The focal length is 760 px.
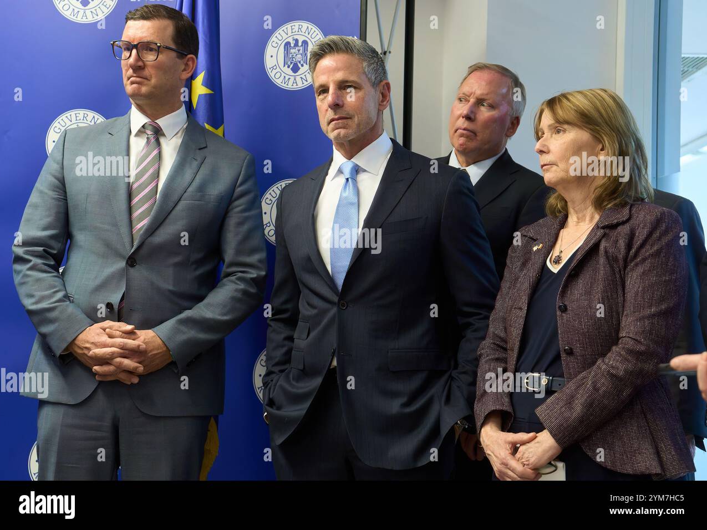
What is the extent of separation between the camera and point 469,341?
2427 mm

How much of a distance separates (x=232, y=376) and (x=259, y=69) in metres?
1.33

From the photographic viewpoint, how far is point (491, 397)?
7.21ft

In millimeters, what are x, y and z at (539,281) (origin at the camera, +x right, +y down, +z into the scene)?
(554, 50, 2248)

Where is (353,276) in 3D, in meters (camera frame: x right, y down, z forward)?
(0.00, 0.04, 2.46)

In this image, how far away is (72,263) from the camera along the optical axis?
2.68m

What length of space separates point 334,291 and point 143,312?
68cm

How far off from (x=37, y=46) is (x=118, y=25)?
35 cm

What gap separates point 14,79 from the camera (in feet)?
10.5

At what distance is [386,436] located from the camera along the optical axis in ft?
7.77

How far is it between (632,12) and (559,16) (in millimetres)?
400

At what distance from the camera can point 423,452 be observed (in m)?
2.33

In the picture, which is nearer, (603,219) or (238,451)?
(603,219)

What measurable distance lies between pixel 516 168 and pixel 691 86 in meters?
1.47

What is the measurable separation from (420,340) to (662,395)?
740 millimetres

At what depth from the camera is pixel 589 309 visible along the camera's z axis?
2066 mm

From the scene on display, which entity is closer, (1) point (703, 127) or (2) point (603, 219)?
(2) point (603, 219)

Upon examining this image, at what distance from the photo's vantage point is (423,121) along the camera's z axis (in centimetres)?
495

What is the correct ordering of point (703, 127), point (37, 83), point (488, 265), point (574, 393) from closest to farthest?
point (574, 393) → point (488, 265) → point (37, 83) → point (703, 127)

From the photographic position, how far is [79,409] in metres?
2.54

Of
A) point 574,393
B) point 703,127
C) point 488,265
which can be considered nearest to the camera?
point 574,393

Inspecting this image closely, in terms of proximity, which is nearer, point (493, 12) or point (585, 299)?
point (585, 299)

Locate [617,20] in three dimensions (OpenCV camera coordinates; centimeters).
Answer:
(149, -138, 425)
